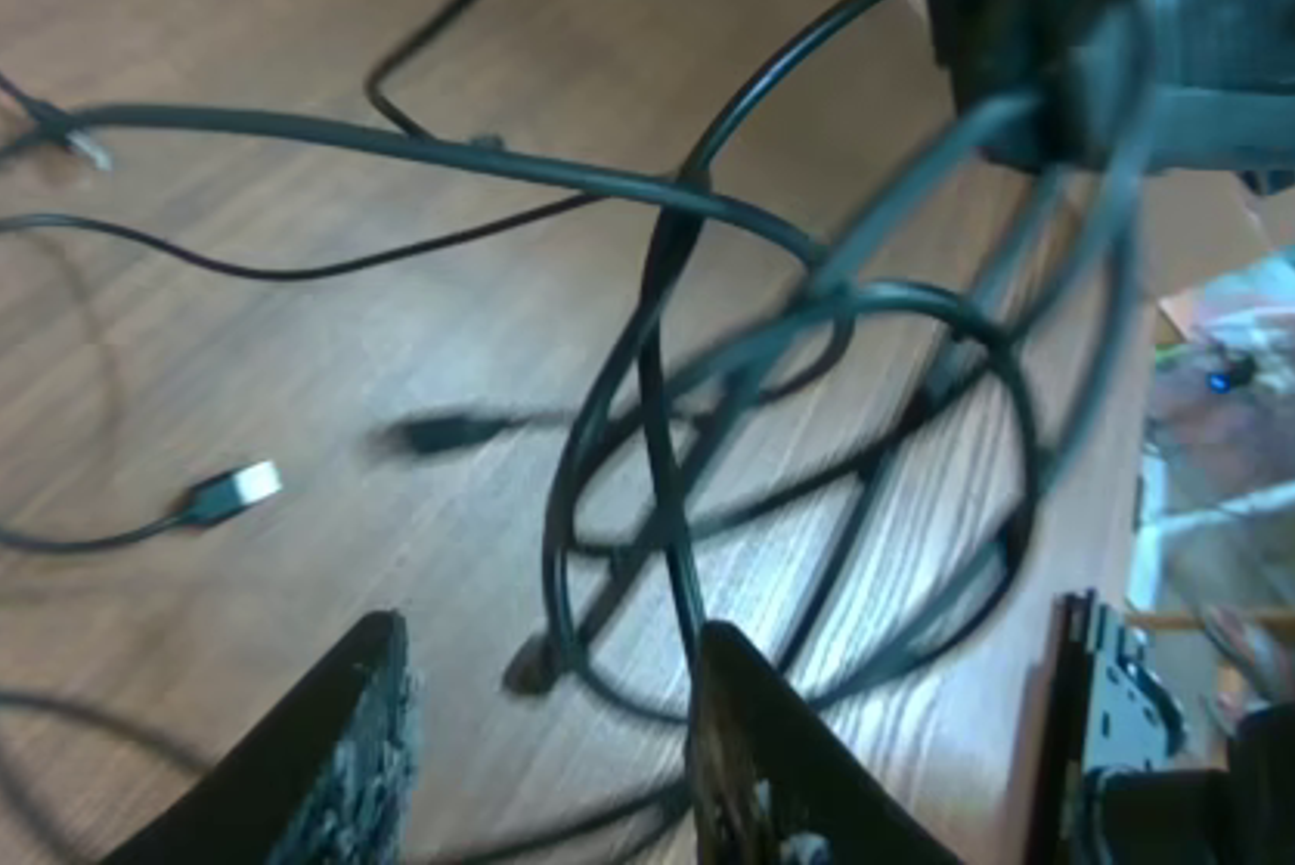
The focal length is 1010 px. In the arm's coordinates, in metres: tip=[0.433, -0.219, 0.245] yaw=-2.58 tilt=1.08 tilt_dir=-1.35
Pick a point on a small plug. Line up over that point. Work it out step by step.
Small plug: pixel (221, 497)
Where the gripper would land: (71, 807)
Gap right in the picture ≈ 0.026 m
Gap up in the picture ≈ 0.098 m
Picture right, in the arm's axes = (cos(yaw), sin(yaw)) = (cos(-2.58), sin(-2.58)) = (-0.846, -0.533)
Picture up, in the arm's axes = (-sin(yaw), cos(yaw)) = (0.533, -0.846)
Move = gap right × picture right + gap up × picture up = 0.026 × (-0.846, -0.533) + 0.098 × (0.533, -0.846) = (0.030, -0.097) m
Goal = tip + move = (0.433, -0.219) + (0.030, -0.097) = (0.463, -0.316) m
Distance to move = √(0.030² + (-0.097)²) = 0.102 m
Lined up already (within 0.02 m)? 0.102 ≥ 0.02, so no
